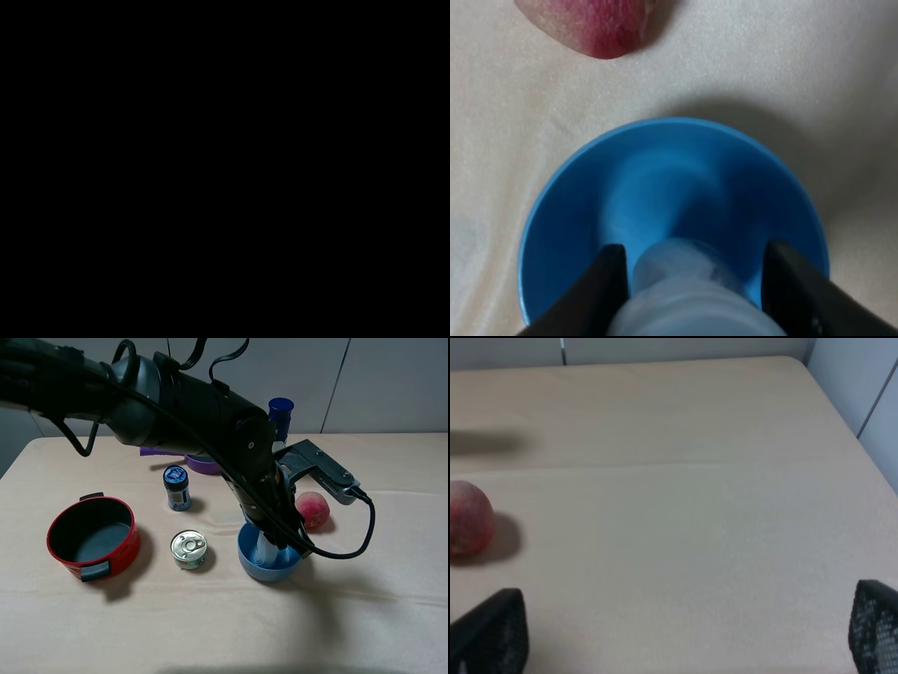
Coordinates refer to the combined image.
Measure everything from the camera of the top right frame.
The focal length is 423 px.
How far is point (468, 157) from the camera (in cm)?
20.5
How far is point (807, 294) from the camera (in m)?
0.09
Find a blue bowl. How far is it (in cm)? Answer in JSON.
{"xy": [562, 210], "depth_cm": 16.8}
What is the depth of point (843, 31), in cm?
20.3
